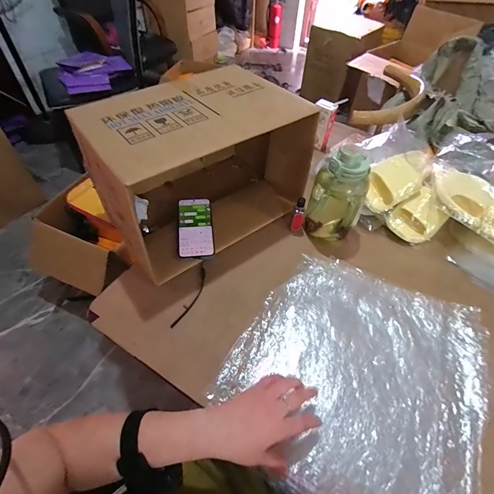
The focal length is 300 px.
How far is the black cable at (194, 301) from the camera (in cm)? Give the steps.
Edge pixels: (203, 261), (171, 328)
Actual size across the view ≈ 14.7 cm
Size in pixels = √((203 - 171)² + (328 - 261)²) = 74 px
Depth = focal length · actual size / size in pixels = 300 · 14.7 / 74 = 59.6 cm
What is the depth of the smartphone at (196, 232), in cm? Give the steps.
Edge pixels: (195, 198), (196, 258)
Actual size across the view ≈ 13.3 cm
Size in pixels = √((196 - 195)² + (258 - 198)²) = 60 px
Depth = focal length · actual size / size in pixels = 300 · 13.3 / 60 = 66.5 cm
